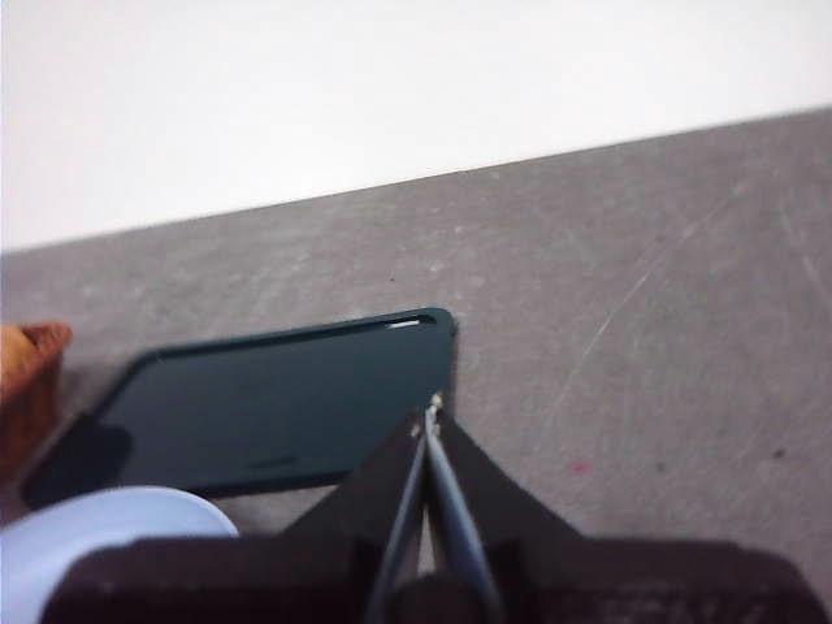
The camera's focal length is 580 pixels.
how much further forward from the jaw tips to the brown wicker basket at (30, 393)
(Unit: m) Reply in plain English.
The axial distance from the jaws to the brown wicker basket at (30, 393) is 0.237 m.
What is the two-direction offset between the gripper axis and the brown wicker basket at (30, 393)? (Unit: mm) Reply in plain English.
Aligning the claw with the brown wicker basket at (30, 393) in the gripper frame takes 260 mm left and 118 mm down.
